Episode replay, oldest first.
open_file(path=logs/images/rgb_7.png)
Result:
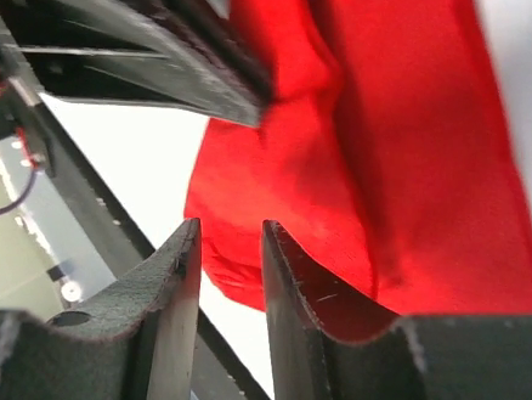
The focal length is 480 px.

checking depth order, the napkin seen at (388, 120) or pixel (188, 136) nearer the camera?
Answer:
I'd say the napkin seen at (388, 120).
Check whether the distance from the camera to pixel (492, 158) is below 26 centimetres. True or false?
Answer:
true
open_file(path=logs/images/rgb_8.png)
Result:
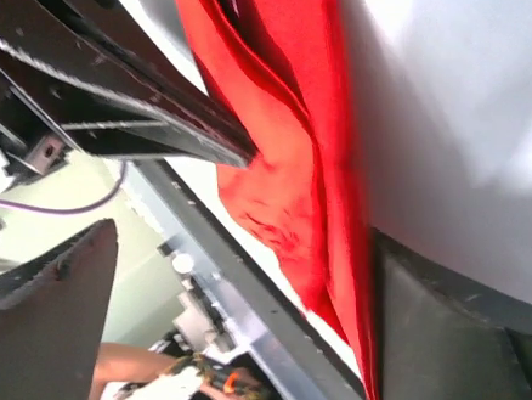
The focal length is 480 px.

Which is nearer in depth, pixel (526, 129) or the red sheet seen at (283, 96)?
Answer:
I'd say pixel (526, 129).
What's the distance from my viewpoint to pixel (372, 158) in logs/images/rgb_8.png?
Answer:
Looks like 14.2 centimetres.
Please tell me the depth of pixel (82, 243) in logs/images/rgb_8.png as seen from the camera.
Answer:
The camera is 11.6 centimetres from pixel (82, 243) in logs/images/rgb_8.png.
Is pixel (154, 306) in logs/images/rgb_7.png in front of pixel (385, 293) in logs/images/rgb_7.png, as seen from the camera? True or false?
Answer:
true
